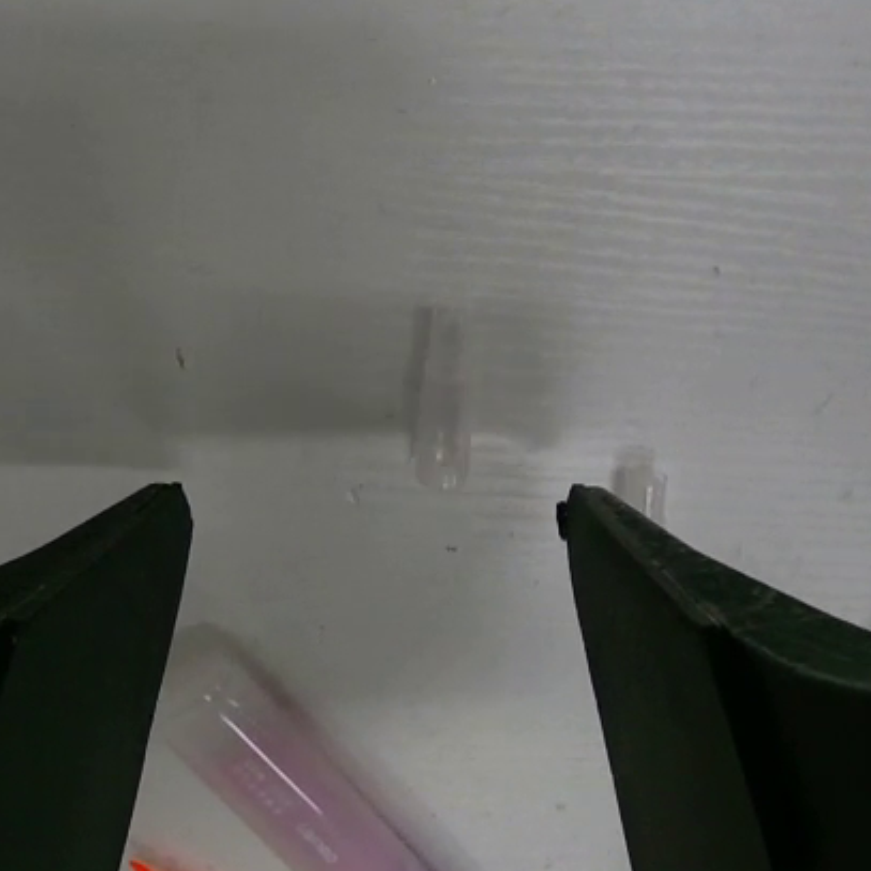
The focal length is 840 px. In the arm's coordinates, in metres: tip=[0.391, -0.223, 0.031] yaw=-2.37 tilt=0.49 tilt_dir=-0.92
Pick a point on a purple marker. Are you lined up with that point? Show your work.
Purple marker: pixel (296, 784)
Where the gripper would land: (373, 469)
Error right in the picture ≈ -0.019 m
Error up in the picture ≈ -0.074 m
Picture right, in the arm's axes = (cos(yaw), sin(yaw)) = (cos(-2.37), sin(-2.37)) = (-0.717, -0.697)
Picture up, in the arm's axes = (-sin(yaw), cos(yaw)) = (0.697, -0.717)
Move = error right × picture right + error up × picture up = -0.019 × (-0.717, -0.697) + (-0.074) × (0.697, -0.717) = (-0.038, 0.066) m
Target = tip + move = (0.391, -0.223) + (-0.038, 0.066) = (0.353, -0.157) m
Distance to move = √((-0.038)² + 0.066²) = 0.076 m
Lined up (within 0.02 m)? 0.076 ≥ 0.02, so no
